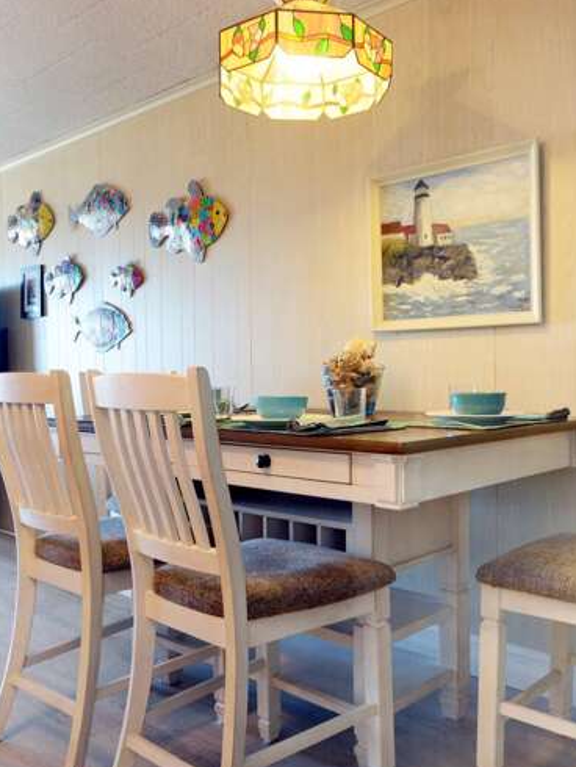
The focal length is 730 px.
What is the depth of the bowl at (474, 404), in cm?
198.0
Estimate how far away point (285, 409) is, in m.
1.96
